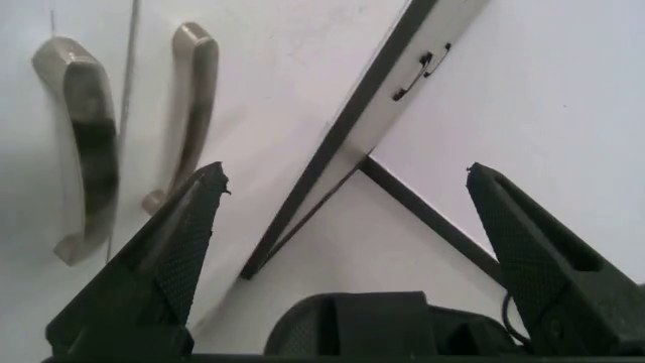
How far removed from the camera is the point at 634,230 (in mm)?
804

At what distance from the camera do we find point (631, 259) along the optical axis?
82.3 centimetres
